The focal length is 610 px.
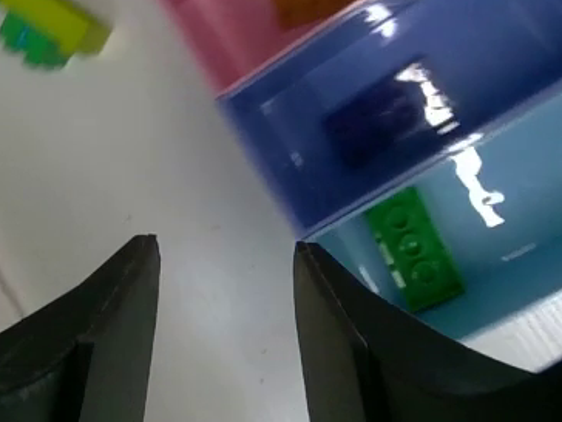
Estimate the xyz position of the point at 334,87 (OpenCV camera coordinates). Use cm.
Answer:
(2.9, -6.7, 33.0)

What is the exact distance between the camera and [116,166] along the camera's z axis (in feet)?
1.187

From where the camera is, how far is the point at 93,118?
36.0 centimetres

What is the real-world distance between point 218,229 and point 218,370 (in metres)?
0.085

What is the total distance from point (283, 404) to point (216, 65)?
0.200 meters

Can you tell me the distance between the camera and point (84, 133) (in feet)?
1.189

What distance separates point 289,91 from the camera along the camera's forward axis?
334 mm

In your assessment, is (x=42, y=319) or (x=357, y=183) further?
(x=357, y=183)

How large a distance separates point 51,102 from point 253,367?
20.2cm

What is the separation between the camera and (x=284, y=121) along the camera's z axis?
337mm

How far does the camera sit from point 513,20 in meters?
0.310

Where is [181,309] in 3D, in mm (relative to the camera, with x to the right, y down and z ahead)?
(-60, 59, 367)

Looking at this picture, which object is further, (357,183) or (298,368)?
(298,368)

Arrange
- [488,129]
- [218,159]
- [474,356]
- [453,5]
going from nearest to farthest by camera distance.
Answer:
[474,356], [488,129], [453,5], [218,159]

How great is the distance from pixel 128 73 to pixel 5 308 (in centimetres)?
17.2

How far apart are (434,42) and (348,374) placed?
266 mm

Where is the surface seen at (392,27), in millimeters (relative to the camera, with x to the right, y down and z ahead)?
(59, -97, 320)

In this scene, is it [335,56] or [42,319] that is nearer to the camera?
[42,319]

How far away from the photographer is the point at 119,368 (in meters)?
0.103

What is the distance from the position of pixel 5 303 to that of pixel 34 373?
1.147 feet

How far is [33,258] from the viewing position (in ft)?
1.246

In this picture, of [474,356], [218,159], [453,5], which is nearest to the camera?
[474,356]

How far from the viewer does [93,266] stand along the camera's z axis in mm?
374
